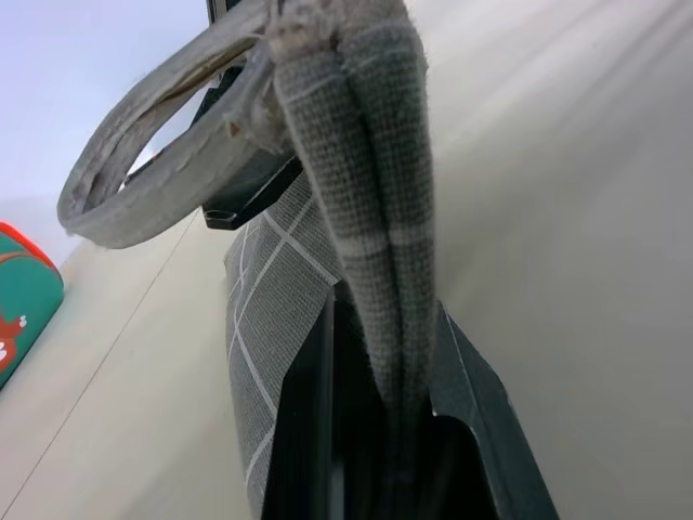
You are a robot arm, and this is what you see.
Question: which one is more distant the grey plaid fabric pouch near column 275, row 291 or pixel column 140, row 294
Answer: Pixel column 140, row 294.

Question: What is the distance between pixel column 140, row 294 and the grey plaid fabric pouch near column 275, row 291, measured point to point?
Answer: 11.1 inches.

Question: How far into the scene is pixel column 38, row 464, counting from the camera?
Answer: 10.4 inches.

